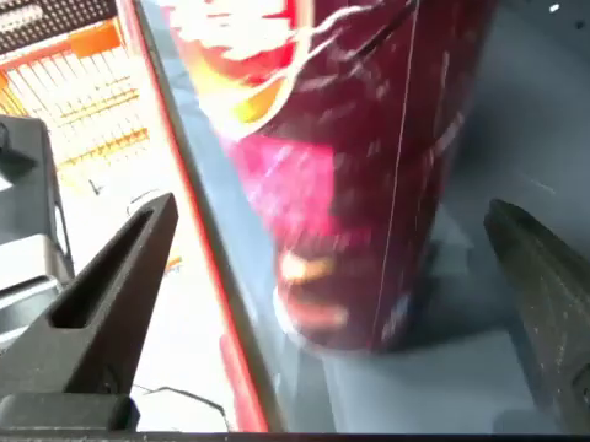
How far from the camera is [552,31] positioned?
32.3 cm

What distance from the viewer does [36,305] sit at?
14.90 inches

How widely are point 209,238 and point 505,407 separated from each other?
6.89 inches

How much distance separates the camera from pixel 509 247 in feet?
0.34

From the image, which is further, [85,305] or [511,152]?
[511,152]

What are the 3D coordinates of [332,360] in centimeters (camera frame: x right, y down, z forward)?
(1.8, 6.7, 19.2)

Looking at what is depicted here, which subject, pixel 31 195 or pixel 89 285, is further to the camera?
pixel 31 195

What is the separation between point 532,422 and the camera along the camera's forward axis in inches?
6.60

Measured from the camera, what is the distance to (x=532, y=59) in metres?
0.31

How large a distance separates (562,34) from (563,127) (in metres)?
0.11

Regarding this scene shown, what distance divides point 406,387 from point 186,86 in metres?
0.27

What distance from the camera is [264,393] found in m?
0.19

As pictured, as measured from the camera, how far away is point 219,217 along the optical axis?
248mm

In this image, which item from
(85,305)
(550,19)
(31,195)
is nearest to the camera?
(85,305)

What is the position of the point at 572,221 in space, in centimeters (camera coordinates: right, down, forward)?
(15.6, 0.0, 22.1)

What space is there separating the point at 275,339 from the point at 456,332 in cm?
8.9

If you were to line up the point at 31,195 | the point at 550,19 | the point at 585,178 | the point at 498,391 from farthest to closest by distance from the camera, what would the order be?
the point at 31,195 → the point at 550,19 → the point at 585,178 → the point at 498,391

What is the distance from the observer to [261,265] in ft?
0.74

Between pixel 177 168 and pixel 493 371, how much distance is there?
222 millimetres

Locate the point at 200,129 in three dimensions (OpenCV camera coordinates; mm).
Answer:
(-68, -66, 293)

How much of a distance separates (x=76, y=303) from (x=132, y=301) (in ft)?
0.04

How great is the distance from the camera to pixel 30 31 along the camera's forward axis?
2.160ft
